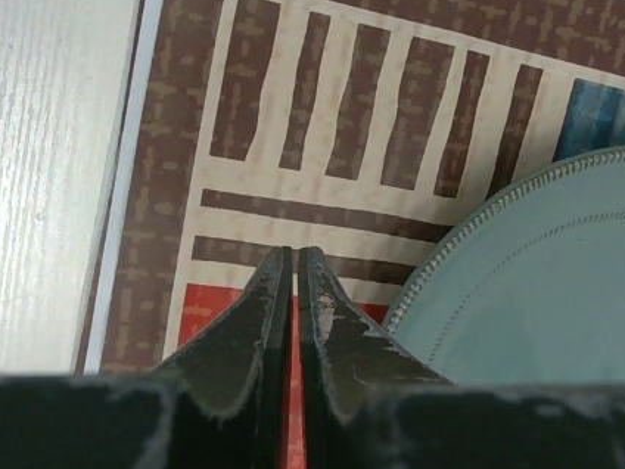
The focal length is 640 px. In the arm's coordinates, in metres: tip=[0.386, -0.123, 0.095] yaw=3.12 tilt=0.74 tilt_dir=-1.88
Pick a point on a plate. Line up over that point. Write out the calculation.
Plate: pixel (616, 275)
Spot straight below the gripper: (240, 195)
Error right in the image ~ 0.156 m
Error up in the image ~ -0.043 m
Image right, in the arm's axes = (cos(yaw), sin(yaw)) = (cos(3.12), sin(3.12)) = (-1.000, 0.022)
Image up, in the arm's axes = (-sin(yaw), cos(yaw)) = (-0.022, -1.000)
Move = error right * image right + error up * image up = 0.156 * (-1.000, 0.022) + (-0.043) * (-0.022, -1.000) = (-0.155, 0.046) m
Goal = tip + move = (0.386, -0.123) + (-0.155, 0.046) = (0.231, -0.077) m
Length of the move = sqrt((-0.155)**2 + 0.046**2) = 0.162 m
Lined up to begin with (within 0.02 m)? 0.162 >= 0.02, so no
